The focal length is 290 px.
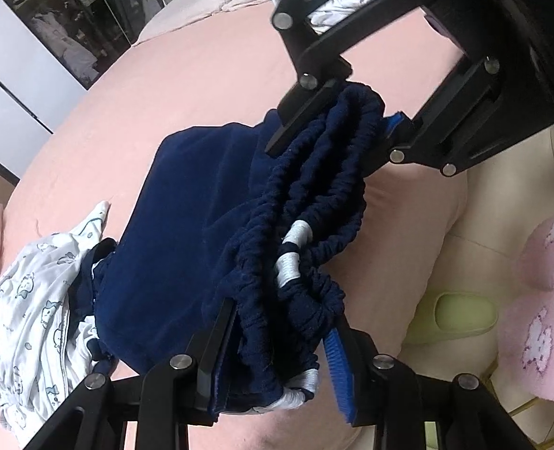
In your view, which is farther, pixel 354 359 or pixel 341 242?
pixel 341 242

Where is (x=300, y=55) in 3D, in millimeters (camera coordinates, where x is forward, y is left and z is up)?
(95, -9, 64)

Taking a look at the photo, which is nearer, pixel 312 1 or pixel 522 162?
pixel 312 1

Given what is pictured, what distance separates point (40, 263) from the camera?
244 millimetres

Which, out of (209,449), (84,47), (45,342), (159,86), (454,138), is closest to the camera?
(454,138)

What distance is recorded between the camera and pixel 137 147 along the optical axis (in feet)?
1.250

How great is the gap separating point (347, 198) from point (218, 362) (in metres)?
0.077

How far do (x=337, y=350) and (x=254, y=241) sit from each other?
0.154 ft

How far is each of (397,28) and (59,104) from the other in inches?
75.80

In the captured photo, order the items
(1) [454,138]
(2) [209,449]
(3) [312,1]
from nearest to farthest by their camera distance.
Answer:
1. (3) [312,1]
2. (1) [454,138]
3. (2) [209,449]

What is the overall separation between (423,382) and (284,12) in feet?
0.421

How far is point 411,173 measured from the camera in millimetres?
191

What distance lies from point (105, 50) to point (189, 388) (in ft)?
7.201

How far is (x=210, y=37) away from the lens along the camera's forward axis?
0.530m

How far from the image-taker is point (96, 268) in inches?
9.58

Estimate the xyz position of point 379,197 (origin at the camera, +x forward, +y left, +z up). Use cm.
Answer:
(18.5, -6.9, 1.9)

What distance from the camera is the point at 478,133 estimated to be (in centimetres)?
10.2

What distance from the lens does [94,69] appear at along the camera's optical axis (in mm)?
1451

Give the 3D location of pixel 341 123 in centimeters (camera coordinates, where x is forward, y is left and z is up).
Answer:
(11.4, -2.7, 4.3)

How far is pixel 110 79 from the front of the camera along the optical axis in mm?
829

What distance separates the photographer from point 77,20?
3.872 feet

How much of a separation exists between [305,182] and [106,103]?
781 millimetres

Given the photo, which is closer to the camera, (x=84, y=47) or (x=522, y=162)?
(x=522, y=162)
